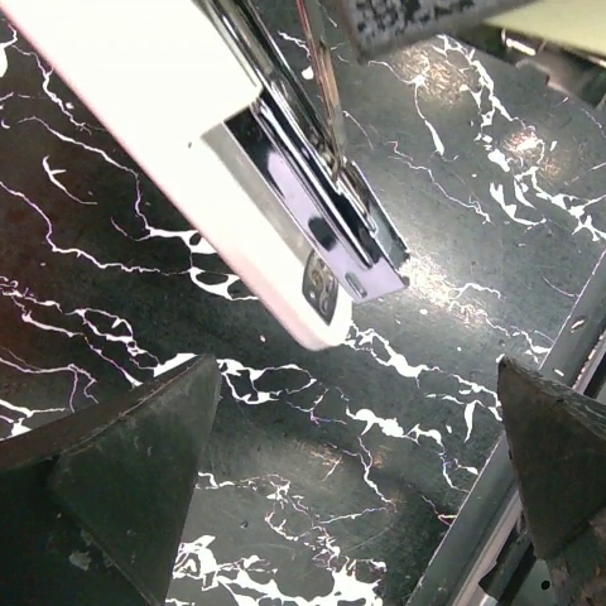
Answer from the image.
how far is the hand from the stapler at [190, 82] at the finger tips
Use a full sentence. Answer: The stapler at [190, 82] lies roughly 9.3 centimetres from the fingertips.
